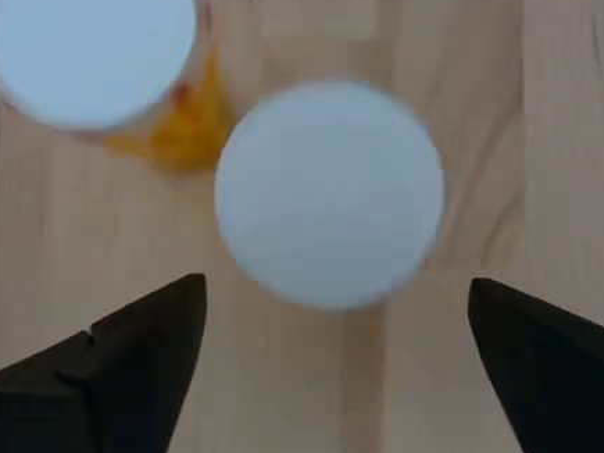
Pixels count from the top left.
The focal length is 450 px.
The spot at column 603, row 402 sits 6.6 cm from the camera.
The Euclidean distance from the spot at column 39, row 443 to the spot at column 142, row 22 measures 6.9 cm.
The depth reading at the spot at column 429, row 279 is 14.2 cm.
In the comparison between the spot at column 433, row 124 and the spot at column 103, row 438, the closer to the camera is the spot at column 103, row 438.
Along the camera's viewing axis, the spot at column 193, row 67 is 8.9 cm out.
